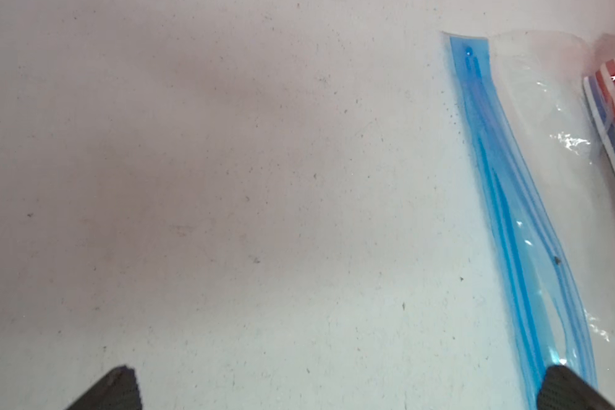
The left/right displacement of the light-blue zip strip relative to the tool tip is 0.11 m right.
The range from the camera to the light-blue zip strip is 0.22 m.
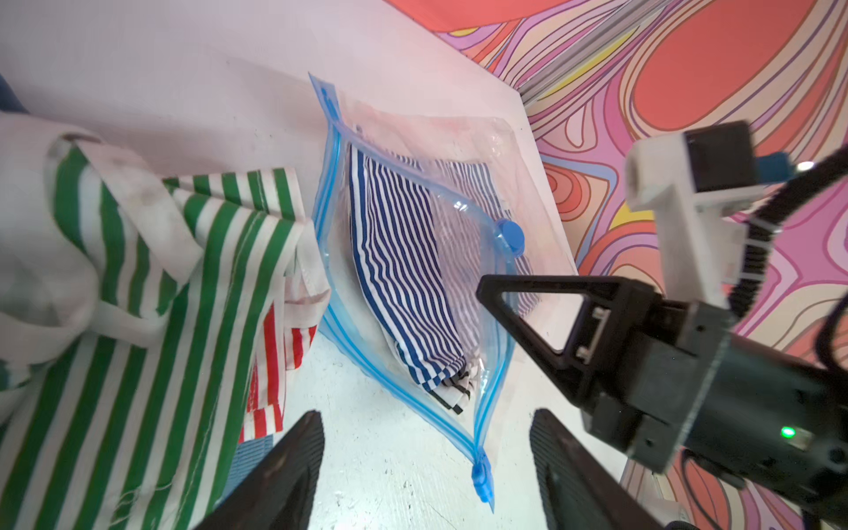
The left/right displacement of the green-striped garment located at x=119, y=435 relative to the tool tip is 0.11 m left.
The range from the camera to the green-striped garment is 0.10 m.
